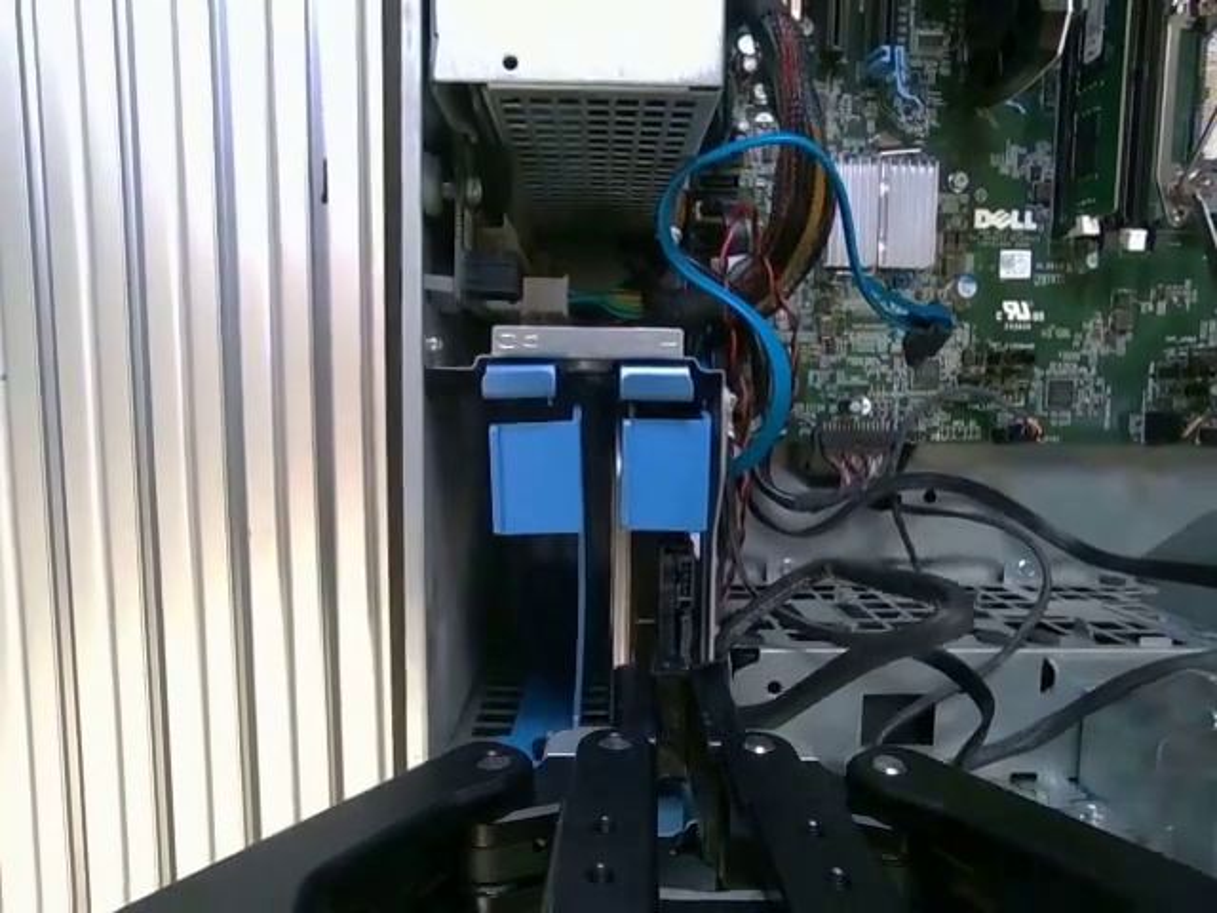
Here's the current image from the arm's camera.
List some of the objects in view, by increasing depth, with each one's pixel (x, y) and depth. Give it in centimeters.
1. silver heat sink: [594, 105]; 17.0 cm
2. black cable: [1119, 687]; 22.3 cm
3. black cable: [965, 679]; 23.1 cm
4. black cable: [1037, 611]; 24.7 cm
5. multicolored wire bundle: [622, 305]; 24.8 cm
6. black cable: [953, 619]; 26.2 cm
7. silver heat sink: [894, 200]; 29.9 cm
8. black cable: [809, 501]; 31.0 cm
9. green computer motherboard: [1107, 337]; 31.4 cm
10. black cable: [968, 394]; 31.5 cm
11. corrugated metal panel: [194, 491]; 32.5 cm

